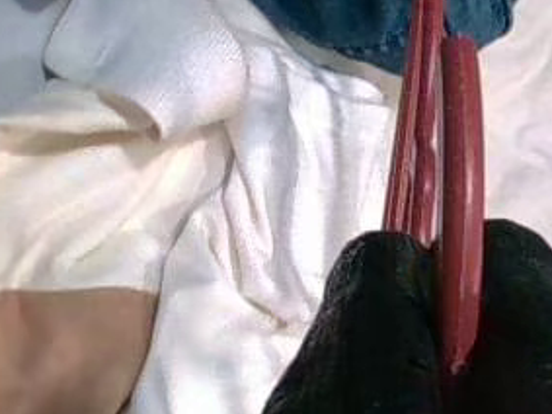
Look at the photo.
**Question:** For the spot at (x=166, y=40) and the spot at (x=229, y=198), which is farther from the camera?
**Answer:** I'd go with the spot at (x=229, y=198).

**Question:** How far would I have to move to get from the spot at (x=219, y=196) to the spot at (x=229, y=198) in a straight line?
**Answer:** roughly 0.3 centimetres

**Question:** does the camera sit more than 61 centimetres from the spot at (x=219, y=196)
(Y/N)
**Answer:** N

